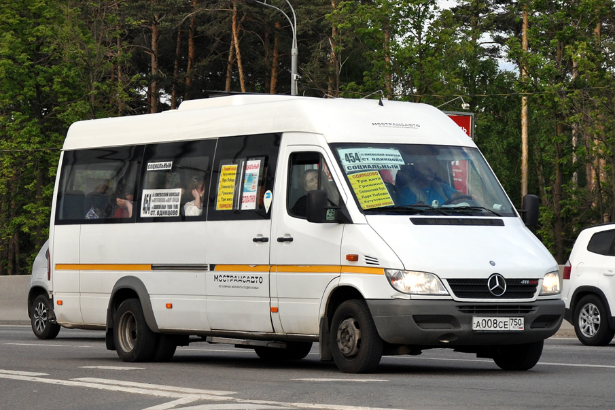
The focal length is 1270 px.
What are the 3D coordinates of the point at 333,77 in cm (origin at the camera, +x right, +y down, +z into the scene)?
(119, -584, 5825)

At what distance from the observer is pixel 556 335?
74.3ft

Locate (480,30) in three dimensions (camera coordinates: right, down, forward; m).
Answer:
(8.03, -8.10, 58.71)

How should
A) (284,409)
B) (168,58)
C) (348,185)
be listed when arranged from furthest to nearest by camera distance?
(168,58), (348,185), (284,409)

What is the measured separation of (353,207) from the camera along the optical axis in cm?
1167

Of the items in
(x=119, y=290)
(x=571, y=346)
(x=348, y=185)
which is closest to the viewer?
(x=348, y=185)

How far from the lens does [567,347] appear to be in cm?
1754

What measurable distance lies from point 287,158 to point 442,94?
40.3 metres

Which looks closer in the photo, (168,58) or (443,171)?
(443,171)

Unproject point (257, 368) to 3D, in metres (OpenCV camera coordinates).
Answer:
(-0.52, 1.70, 13.22)

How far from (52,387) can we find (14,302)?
19.8 metres

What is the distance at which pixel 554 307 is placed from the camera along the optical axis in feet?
37.8

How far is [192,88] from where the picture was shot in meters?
63.6

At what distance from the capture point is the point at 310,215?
38.1ft

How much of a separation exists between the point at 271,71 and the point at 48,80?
10697mm

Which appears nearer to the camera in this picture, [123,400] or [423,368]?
[123,400]

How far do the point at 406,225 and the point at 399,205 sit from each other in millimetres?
370

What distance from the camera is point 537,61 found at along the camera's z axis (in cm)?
4580

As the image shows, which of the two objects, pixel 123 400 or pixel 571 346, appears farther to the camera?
pixel 571 346

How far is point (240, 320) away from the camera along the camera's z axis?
12.8 meters

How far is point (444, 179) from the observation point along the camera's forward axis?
40.0 feet

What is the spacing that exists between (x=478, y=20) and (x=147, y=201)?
50.5 meters

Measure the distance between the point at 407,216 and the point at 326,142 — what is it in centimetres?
119
